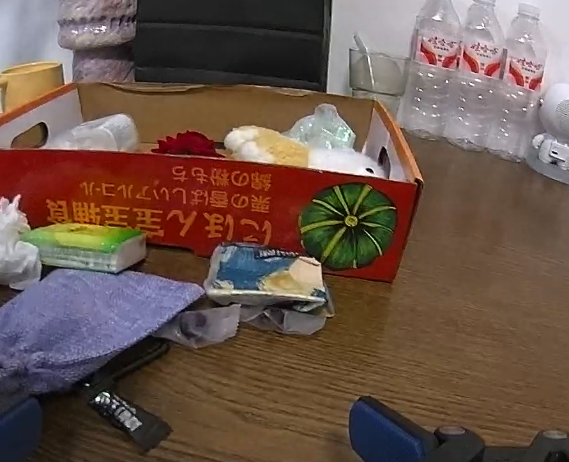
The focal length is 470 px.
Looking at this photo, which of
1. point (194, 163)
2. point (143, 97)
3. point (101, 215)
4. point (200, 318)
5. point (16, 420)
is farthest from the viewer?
point (143, 97)

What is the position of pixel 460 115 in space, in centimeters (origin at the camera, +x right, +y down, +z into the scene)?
(25.6, -16.8, 63.7)

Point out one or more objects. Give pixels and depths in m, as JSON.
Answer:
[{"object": "blue snack packet", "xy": [262, 274], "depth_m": 0.272}, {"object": "dark sachet", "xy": [126, 413], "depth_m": 0.186}, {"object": "purple drawstring pouch", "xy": [74, 330], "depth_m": 0.207}, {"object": "green tissue pack", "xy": [86, 245], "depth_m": 0.256}, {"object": "open red cardboard box", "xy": [131, 204], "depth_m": 0.293}]

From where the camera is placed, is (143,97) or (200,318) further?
(143,97)

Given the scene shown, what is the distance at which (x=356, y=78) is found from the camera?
25.16 inches

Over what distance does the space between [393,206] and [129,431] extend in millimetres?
192

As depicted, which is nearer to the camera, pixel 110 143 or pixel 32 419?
pixel 32 419

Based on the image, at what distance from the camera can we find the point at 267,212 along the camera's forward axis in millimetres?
289

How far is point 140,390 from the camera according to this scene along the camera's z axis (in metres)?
0.205

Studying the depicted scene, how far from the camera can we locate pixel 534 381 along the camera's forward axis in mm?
240

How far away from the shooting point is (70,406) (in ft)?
0.618

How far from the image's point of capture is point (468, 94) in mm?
611

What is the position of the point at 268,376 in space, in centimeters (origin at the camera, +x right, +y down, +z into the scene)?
(-0.7, 7.0, 22.4)

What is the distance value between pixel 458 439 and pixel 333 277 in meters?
0.222

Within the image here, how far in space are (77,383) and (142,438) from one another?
0.043m

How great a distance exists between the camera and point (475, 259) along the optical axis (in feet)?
1.172

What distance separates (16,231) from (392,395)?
9.13 inches

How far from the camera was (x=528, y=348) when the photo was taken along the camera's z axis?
266 millimetres
